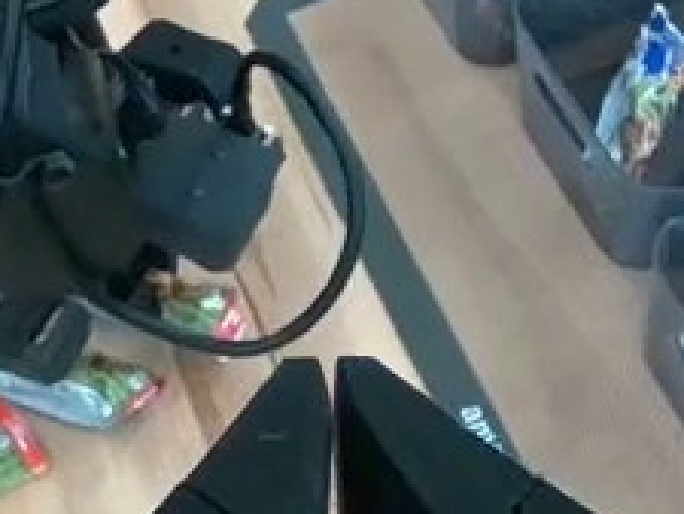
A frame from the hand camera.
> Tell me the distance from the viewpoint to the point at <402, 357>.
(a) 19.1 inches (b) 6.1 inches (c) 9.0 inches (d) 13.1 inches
a
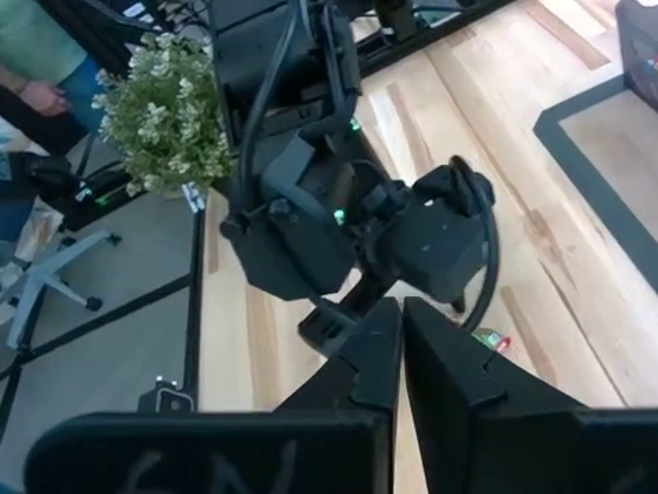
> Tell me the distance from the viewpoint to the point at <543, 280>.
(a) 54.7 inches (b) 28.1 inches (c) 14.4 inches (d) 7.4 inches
c
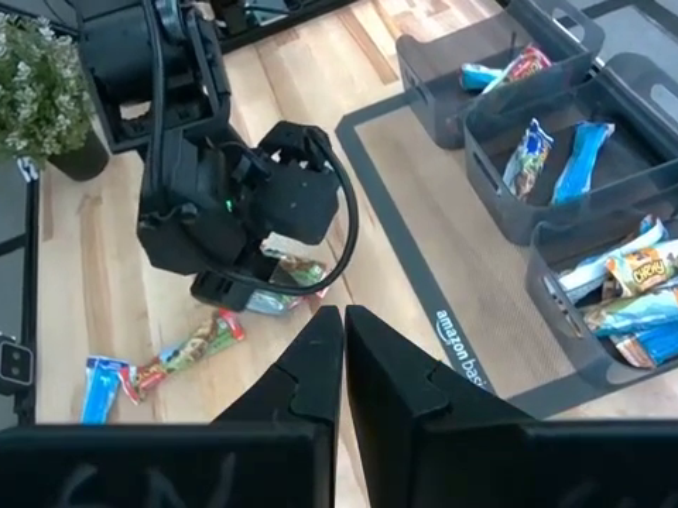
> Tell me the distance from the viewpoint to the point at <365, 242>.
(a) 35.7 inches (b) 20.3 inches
b
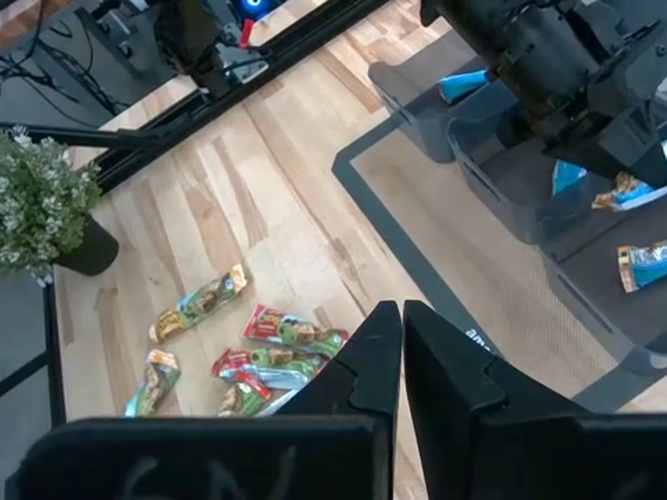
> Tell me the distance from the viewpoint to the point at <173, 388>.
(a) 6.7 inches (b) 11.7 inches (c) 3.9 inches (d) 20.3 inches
d
